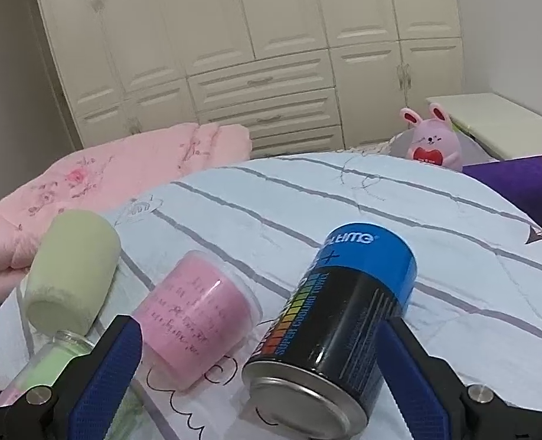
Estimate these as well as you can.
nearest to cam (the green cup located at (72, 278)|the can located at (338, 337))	can
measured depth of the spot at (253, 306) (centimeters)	21.7
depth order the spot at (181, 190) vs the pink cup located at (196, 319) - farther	spot at (181, 190)
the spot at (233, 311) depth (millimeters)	206
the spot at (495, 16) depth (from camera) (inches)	50.1
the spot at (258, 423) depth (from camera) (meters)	0.177
